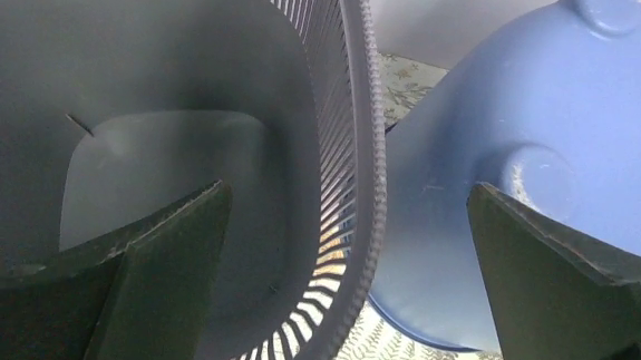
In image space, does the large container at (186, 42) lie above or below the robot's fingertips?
above
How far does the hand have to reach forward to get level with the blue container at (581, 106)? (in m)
0.056 m
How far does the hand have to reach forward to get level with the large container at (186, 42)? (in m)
0.183 m
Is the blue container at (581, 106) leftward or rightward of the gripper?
right
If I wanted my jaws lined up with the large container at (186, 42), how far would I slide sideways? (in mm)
left by 127 mm
